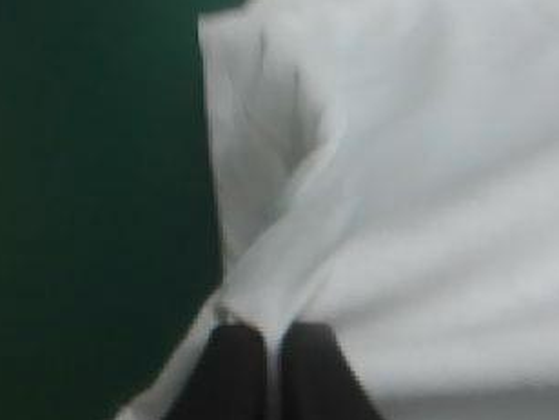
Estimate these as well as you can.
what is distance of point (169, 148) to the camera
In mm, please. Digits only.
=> 367
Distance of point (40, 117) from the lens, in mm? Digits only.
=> 378
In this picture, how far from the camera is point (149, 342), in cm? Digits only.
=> 35.1
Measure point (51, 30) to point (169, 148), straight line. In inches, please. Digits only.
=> 3.1
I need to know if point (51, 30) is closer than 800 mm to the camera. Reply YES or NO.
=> YES
